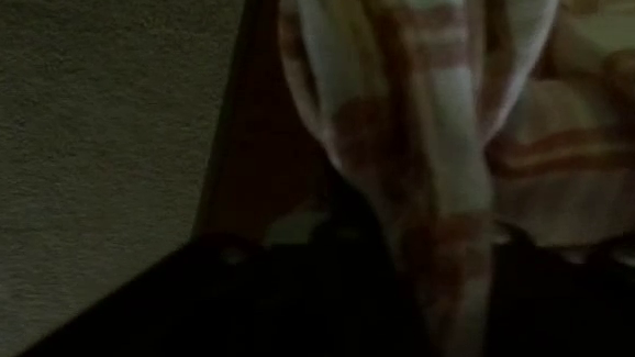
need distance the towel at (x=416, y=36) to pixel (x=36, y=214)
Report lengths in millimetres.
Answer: about 1116 mm
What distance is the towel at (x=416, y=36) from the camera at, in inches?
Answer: about 5.0 in
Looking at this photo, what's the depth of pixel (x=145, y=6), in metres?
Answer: about 1.023 m
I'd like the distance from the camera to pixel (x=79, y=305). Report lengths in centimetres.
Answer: about 126.6 cm
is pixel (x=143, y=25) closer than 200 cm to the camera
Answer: yes
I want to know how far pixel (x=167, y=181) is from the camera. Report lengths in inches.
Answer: about 46.5 in
